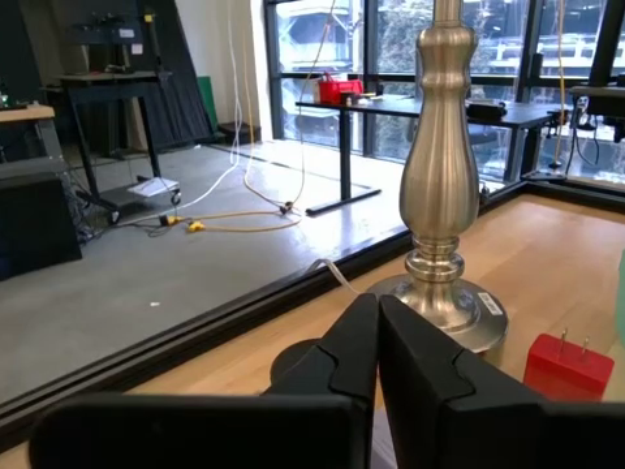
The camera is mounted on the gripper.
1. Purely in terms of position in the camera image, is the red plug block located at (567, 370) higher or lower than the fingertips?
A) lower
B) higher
A)
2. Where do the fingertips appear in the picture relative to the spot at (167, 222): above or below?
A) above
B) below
B)
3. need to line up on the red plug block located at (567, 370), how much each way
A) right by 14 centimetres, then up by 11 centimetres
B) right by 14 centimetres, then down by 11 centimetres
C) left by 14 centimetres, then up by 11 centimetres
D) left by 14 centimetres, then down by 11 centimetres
B)
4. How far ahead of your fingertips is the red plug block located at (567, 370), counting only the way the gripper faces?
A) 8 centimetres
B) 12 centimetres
B)
